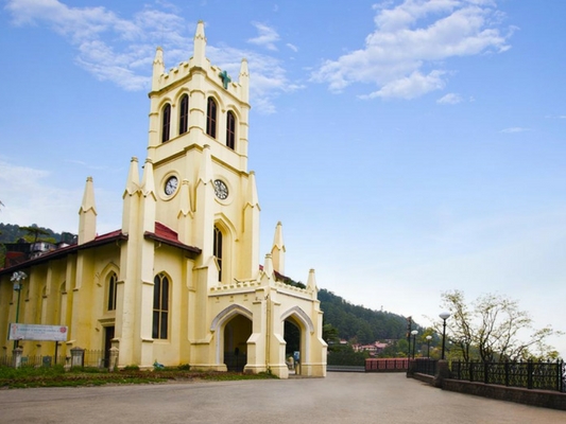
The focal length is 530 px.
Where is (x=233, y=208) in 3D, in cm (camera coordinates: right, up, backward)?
(-338, 25, -3573)

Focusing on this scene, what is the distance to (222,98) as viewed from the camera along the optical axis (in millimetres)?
37532

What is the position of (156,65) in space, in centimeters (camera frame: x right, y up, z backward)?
(-937, 1090, -3912)

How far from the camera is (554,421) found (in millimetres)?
10571

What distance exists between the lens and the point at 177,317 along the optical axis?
29.7 meters

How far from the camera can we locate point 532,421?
10.5 meters

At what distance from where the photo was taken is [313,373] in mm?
31014

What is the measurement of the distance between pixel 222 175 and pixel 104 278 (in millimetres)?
10628

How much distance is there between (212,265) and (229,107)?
13.2 metres

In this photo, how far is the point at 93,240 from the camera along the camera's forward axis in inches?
1217

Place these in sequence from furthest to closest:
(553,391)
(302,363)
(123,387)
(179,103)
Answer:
(179,103) > (302,363) > (123,387) > (553,391)

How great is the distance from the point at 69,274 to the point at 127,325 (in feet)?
19.7

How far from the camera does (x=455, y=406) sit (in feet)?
43.1

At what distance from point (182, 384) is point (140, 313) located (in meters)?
8.42

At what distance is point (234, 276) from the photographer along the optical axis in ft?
113

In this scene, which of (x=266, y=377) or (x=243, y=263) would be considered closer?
(x=266, y=377)

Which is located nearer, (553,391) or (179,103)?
(553,391)

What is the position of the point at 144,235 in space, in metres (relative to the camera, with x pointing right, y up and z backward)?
(-7.12, -1.23, -27.22)

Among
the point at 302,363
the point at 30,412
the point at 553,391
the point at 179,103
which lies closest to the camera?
the point at 30,412

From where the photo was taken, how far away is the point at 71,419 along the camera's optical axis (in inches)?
348

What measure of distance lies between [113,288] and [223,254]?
7867mm

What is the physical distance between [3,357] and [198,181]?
1517 cm
